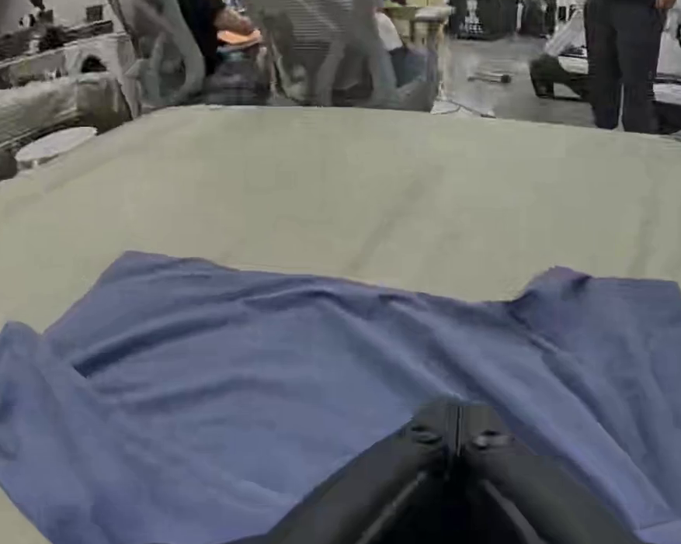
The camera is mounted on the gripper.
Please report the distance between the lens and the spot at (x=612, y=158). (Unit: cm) 68.7
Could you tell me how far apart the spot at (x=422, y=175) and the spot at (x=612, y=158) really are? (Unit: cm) 37.6
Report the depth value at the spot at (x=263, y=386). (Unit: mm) 335
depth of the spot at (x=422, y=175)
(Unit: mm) 675
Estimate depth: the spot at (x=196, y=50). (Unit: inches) 58.9
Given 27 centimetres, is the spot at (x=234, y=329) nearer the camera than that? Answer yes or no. No.
